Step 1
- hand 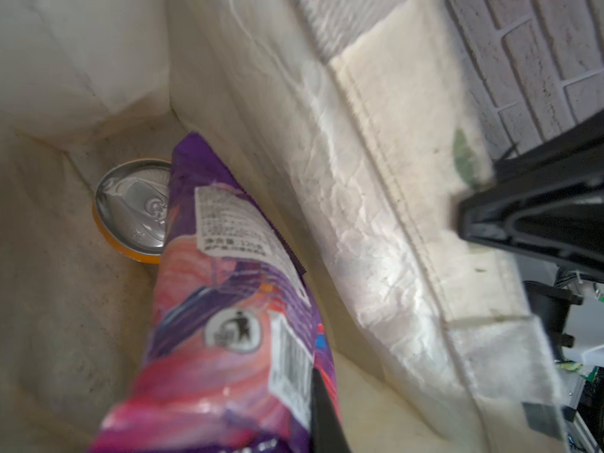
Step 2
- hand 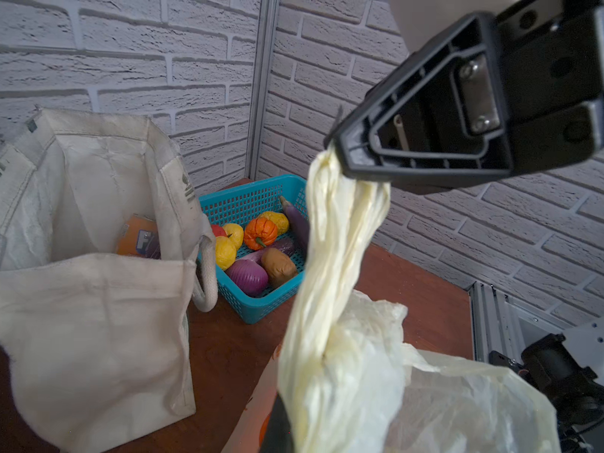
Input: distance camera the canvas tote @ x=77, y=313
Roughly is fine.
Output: Looks like 18 cm.
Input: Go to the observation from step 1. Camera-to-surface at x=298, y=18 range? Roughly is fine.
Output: The camera is 7 cm from the surface at x=298, y=18.
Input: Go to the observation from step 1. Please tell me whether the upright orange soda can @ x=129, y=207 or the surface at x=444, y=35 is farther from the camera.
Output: The upright orange soda can @ x=129, y=207, I'd say.
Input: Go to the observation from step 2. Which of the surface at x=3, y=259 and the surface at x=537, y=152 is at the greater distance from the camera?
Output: the surface at x=3, y=259
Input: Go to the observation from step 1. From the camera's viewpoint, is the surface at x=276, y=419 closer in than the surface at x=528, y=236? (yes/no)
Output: Yes.
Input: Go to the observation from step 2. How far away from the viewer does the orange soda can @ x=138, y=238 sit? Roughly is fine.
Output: 38 cm or so.
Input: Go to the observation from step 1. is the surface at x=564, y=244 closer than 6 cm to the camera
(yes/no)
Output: No.
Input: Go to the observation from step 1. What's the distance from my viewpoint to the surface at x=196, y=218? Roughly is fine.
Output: Roughly 9 cm.
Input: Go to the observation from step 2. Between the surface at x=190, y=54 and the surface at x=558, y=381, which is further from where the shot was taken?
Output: The surface at x=190, y=54 is the more distant one.
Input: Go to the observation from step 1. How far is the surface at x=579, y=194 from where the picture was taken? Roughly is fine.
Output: Its depth is about 7 cm.
